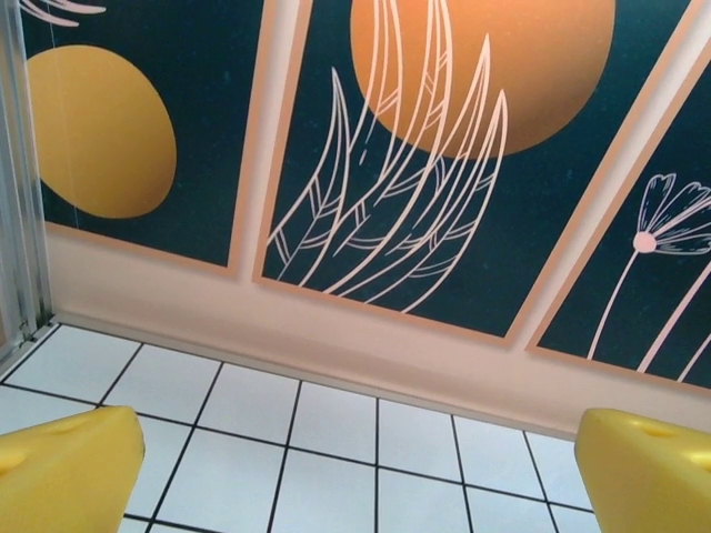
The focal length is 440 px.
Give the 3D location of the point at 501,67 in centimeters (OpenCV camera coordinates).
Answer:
(13.5, -18.4, 39.8)

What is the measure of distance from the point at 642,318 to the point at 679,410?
0.578 feet

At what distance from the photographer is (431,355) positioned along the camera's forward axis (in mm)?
568

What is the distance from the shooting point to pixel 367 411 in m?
0.538

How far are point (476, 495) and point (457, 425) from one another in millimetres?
93

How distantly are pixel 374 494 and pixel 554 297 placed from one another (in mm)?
299

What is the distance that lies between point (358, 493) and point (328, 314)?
0.203 m

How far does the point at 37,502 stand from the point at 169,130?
0.443 m

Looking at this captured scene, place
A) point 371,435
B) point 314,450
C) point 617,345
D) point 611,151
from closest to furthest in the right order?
point 611,151, point 314,450, point 371,435, point 617,345

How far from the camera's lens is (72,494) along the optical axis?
72 mm

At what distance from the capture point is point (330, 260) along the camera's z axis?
1.669 ft

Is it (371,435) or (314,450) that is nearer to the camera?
(314,450)

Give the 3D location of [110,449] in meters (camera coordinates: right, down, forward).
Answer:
(-0.046, 0.034, 0.083)

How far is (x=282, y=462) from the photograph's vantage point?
45.2cm

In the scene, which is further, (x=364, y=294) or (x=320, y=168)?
(x=364, y=294)

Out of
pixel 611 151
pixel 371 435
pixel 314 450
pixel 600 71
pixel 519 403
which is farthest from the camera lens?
pixel 519 403

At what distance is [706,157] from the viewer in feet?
1.394

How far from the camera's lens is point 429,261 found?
0.501 m

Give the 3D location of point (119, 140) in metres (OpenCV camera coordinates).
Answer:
(-0.244, -0.134, 0.455)

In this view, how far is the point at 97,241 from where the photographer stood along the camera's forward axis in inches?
20.37

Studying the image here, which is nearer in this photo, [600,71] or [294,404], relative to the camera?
[600,71]

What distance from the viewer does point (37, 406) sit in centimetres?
43.4

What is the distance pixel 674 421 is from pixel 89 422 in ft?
2.415
